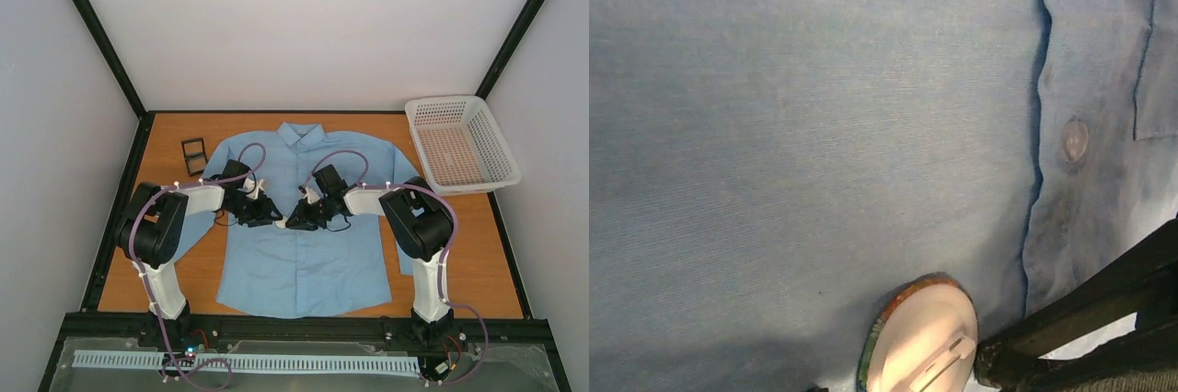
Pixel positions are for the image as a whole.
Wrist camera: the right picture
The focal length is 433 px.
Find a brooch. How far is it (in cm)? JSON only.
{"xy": [918, 358], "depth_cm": 11.0}
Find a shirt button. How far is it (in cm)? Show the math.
Position in the image: (1074, 138)
Endpoints: (1075, 118), (1075, 162)
Apparent span = 162 - 118 = 44 px
Actual span ≈ 1.4 cm
Distance = focal length × actual span / apparent span = 433 × 1.4 / 44 = 13.8 cm
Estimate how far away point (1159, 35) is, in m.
0.158
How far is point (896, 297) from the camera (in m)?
0.101
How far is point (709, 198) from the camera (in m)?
0.068
